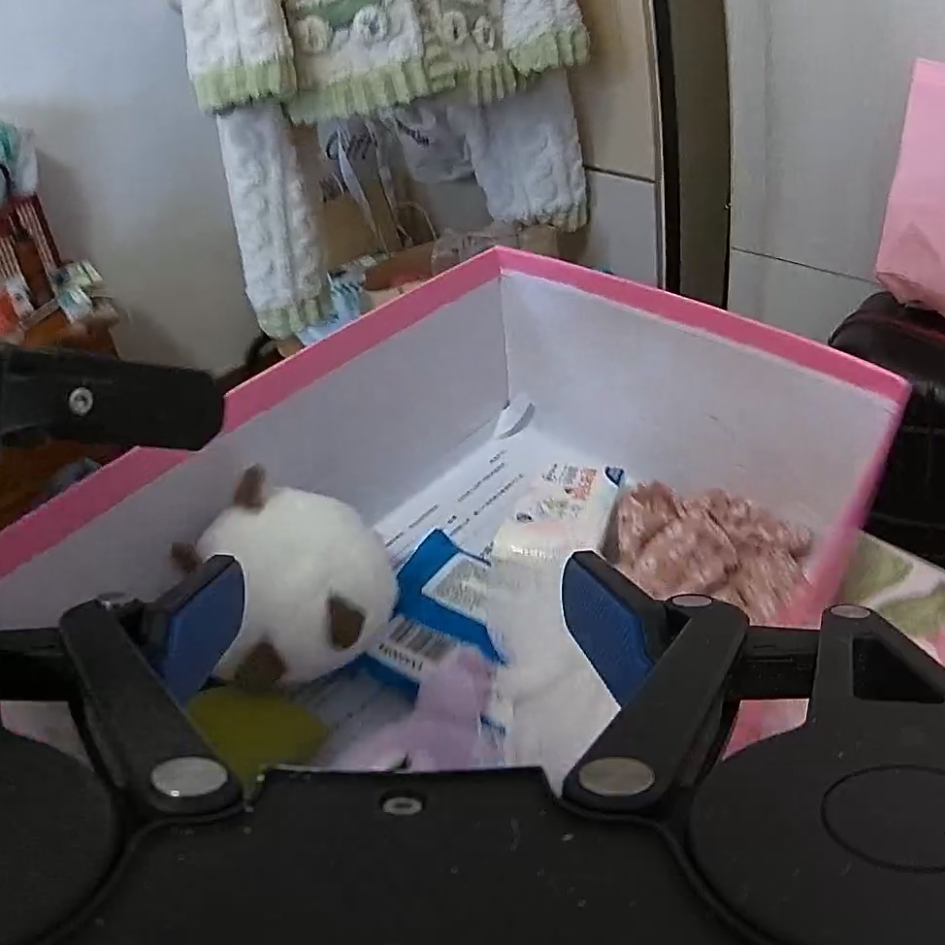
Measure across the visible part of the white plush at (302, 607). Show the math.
Actual size ≈ 7.0 cm
Endpoints: (280, 488), (315, 678)
Size in the image = √((315 - 280)² + (678 - 488)²) = 193 px
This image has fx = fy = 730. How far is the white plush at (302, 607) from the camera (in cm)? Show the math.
Distance from the camera = focal length × actual size / size in the image = 730 × 7.0 / 193 = 26.5 cm
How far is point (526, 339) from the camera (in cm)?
35.1
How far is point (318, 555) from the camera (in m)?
0.244
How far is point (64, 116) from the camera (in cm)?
118.2
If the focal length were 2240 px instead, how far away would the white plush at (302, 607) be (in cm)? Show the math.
Distance from the camera = focal length × actual size / size in the image = 2240 × 7.0 / 193 = 81.2 cm
